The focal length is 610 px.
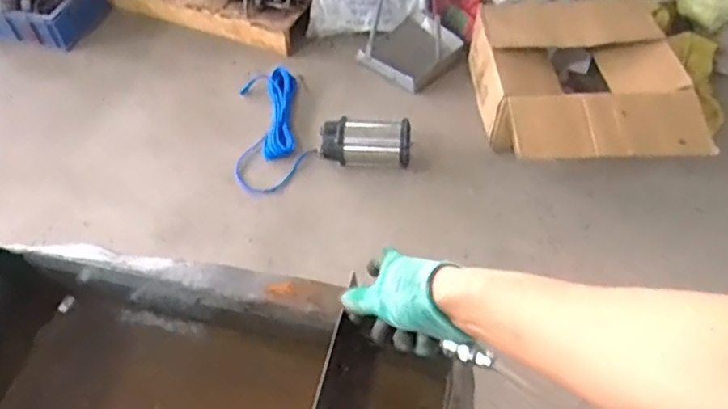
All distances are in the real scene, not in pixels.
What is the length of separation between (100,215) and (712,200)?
1604 mm

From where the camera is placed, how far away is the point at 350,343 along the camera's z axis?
24.90 inches

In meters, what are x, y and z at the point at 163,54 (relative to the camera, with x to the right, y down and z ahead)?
(-0.666, -0.499, 2.044)

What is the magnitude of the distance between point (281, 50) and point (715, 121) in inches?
53.15

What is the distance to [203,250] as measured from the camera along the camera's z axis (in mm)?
1567

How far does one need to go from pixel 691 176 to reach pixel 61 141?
1757 millimetres

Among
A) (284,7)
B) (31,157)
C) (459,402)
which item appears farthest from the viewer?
(284,7)

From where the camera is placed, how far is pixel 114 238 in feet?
5.038

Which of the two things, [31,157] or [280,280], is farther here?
[31,157]

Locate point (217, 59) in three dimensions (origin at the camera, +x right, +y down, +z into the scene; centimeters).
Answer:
(-48.0, -47.5, 201.1)

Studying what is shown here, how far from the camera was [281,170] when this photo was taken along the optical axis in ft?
5.725

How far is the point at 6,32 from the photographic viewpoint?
1961mm

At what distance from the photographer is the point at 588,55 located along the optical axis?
1.796 m

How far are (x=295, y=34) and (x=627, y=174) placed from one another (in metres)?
1.126

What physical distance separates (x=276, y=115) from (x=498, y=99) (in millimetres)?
659

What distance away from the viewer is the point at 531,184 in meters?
1.601

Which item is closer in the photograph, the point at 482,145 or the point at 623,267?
the point at 623,267

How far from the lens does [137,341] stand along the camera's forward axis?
0.827m

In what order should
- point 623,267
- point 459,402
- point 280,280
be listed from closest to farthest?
point 459,402 → point 280,280 → point 623,267

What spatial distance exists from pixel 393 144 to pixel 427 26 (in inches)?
21.74

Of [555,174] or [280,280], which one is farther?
[555,174]

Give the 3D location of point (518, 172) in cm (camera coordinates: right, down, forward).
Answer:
(40.0, -8.3, 159.7)

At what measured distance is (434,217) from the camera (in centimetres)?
158.0
